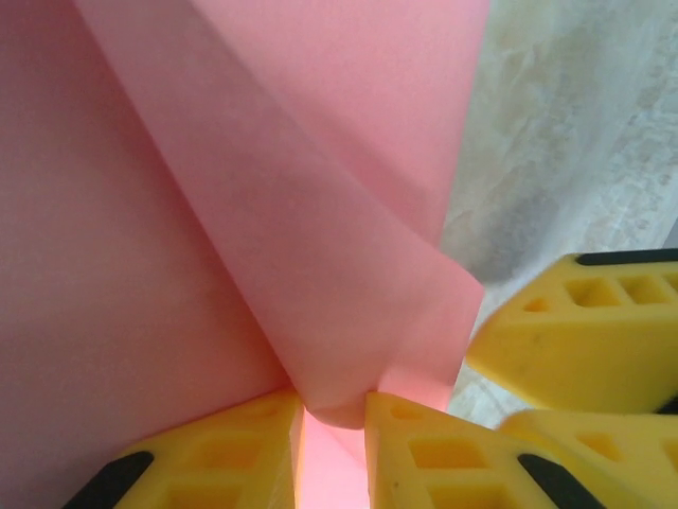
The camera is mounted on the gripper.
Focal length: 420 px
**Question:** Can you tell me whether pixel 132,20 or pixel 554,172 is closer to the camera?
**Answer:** pixel 132,20

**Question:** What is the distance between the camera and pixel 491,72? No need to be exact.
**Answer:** 4 in

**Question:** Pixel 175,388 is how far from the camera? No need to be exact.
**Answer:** 3 in

